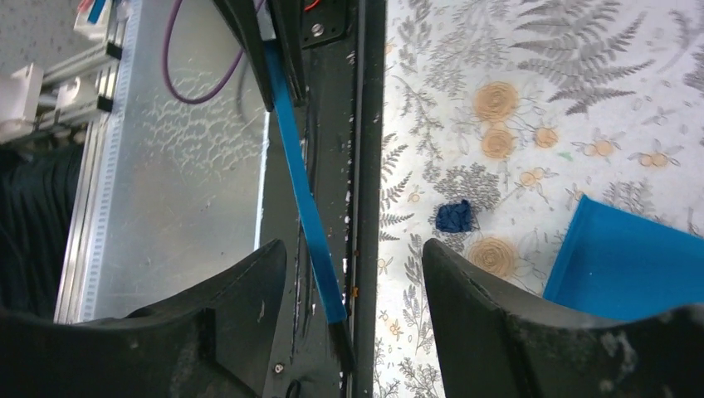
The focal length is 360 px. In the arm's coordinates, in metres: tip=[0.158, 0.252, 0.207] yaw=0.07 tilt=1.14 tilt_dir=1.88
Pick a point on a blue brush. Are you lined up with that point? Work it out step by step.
Blue brush: at (324, 271)
Where the gripper would land, going straight down: (459, 264)
Offset right in the picture ≈ -0.012 m
Offset up in the picture ≈ -0.010 m
Picture right, in the arm's axes = (cos(yaw), sin(yaw)) = (cos(0.07), sin(0.07)) = (0.998, 0.070)
Picture up, in the arm's axes = (-sin(yaw), cos(yaw)) = (-0.070, 0.998)
Move = offset right × picture right + offset up × picture up = -0.012 × (0.998, 0.070) + (-0.010) × (-0.070, 0.998) = (-0.011, -0.011) m
Goal = tip + move = (0.158, 0.252) + (-0.011, -0.011) = (0.147, 0.241) m
Length of the move = √((-0.011)² + (-0.011)²) = 0.016 m
Lined up (within 0.02 m)? 0.016 < 0.02, so yes
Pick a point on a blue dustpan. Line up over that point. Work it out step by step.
Blue dustpan: at (627, 274)
Where the gripper would land, going straight down: (459, 264)
Offset right in the picture ≈ 0.125 m
Offset up in the picture ≈ -0.010 m
Picture right, in the arm's axes = (cos(yaw), sin(yaw)) = (cos(0.07), sin(0.07)) = (0.998, 0.070)
Picture up, in the arm's axes = (-sin(yaw), cos(yaw)) = (-0.070, 0.998)
Move = offset right × picture right + offset up × picture up = 0.125 × (0.998, 0.070) + (-0.010) × (-0.070, 0.998) = (0.125, -0.001) m
Goal = tip + move = (0.158, 0.252) + (0.125, -0.001) = (0.283, 0.251) m
Length of the move = √(0.125² + (-0.001)²) = 0.125 m
Already lined up (within 0.02 m)? 0.125 ≥ 0.02, so no
